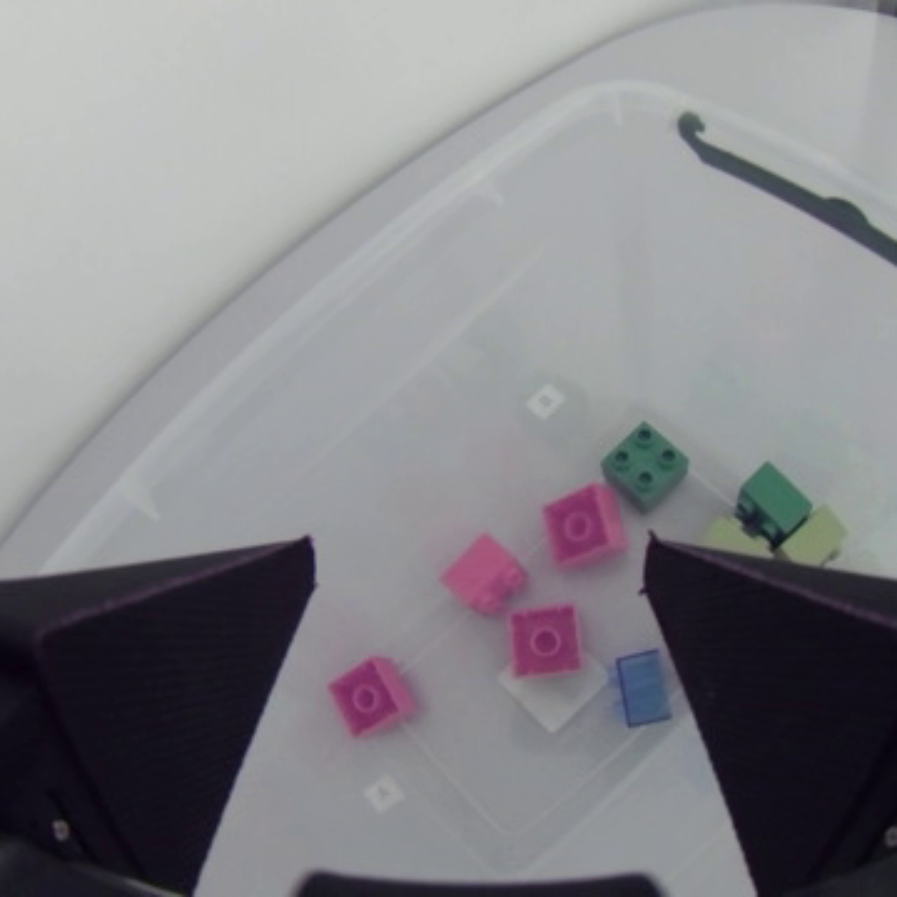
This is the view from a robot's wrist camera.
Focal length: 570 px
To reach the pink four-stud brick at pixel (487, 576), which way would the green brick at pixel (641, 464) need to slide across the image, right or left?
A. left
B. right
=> A.
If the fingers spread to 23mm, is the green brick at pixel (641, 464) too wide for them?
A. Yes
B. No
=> A.
